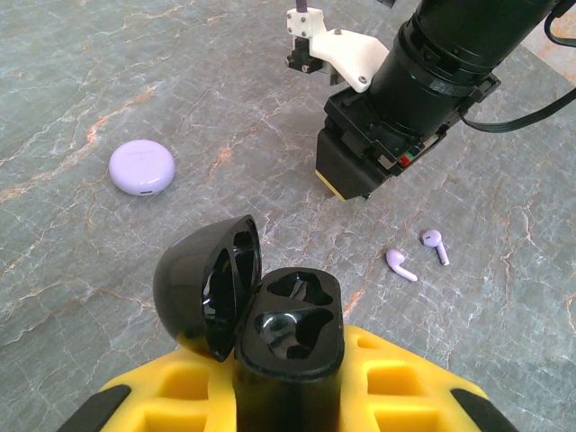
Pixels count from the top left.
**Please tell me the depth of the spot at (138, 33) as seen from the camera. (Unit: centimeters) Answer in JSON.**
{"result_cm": 38.3}

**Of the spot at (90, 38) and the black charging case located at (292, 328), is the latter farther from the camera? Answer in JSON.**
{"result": false}

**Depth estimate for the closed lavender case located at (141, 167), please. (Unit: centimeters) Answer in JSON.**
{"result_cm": 27.2}

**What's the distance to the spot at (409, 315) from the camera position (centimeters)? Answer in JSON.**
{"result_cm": 27.9}

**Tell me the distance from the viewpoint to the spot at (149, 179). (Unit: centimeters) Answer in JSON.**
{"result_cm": 27.1}

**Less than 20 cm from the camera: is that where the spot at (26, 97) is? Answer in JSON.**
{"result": false}

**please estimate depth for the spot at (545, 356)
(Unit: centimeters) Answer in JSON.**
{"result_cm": 28.6}

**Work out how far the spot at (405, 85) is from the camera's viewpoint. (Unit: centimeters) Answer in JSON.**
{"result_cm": 20.9}

